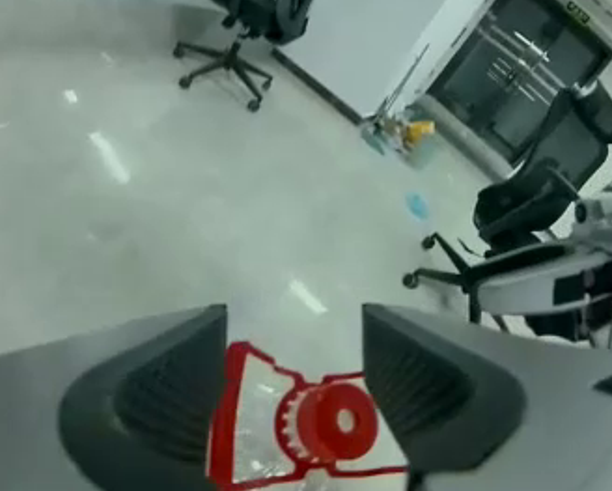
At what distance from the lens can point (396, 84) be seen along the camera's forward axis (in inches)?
70.58

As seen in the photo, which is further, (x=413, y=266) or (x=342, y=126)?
(x=342, y=126)

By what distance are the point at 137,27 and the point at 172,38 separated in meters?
0.245

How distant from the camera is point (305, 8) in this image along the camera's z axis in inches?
40.05

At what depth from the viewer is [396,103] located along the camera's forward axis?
228.9cm

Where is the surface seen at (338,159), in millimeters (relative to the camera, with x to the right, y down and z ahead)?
(189, -483, 1539)

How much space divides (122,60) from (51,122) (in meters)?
0.608

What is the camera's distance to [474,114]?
3.563 meters

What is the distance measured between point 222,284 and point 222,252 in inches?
4.00

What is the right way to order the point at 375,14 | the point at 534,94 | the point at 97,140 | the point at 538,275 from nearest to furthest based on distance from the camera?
the point at 538,275 < the point at 97,140 < the point at 375,14 < the point at 534,94

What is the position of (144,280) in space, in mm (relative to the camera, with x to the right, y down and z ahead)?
(-400, 104, 664)

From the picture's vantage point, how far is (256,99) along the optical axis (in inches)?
52.51

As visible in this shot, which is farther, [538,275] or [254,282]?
[254,282]

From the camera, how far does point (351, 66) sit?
1.789 meters

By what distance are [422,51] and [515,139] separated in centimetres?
291.1

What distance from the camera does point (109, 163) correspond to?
761mm

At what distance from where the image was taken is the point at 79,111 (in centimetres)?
77.6

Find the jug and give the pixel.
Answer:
(306,430)
